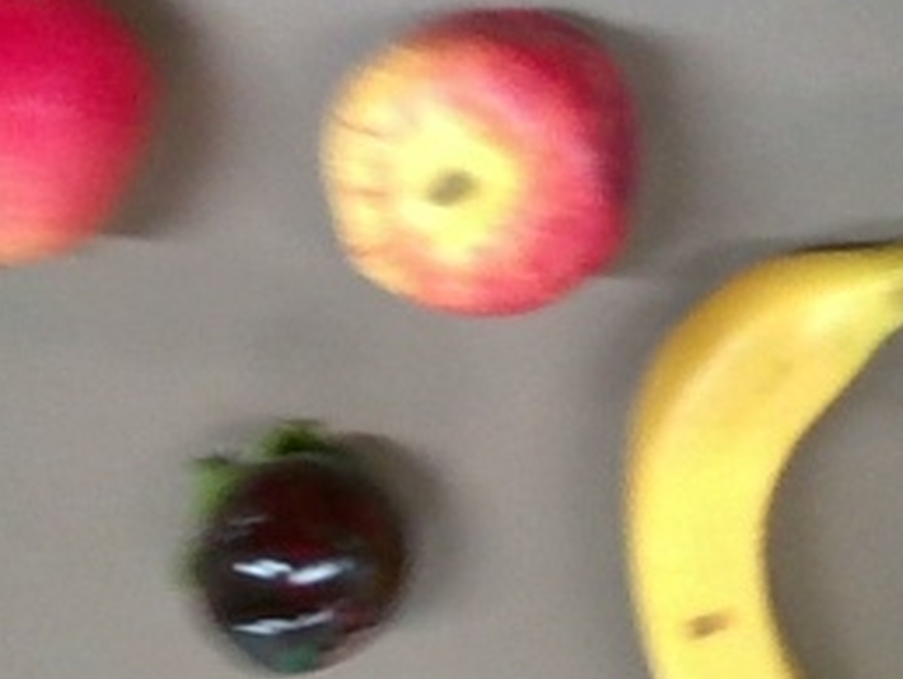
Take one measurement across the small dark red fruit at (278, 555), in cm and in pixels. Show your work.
Actual size ≈ 5.9 cm
Opposite edges: (196, 596), (393, 498)
Size in the image = sqrt((393 - 196)^2 + (596 - 498)^2) = 220 px
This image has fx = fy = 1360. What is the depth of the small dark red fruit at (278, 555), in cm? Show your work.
Distance = focal length * actual size / size in the image = 1360 * 5.9 / 220 = 36.5 cm
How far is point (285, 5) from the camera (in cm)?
36.1
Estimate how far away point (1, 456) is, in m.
0.433
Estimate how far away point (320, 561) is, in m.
0.351
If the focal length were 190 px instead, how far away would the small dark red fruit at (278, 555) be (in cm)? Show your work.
Distance = focal length * actual size / size in the image = 190 * 5.9 / 220 = 5.1 cm
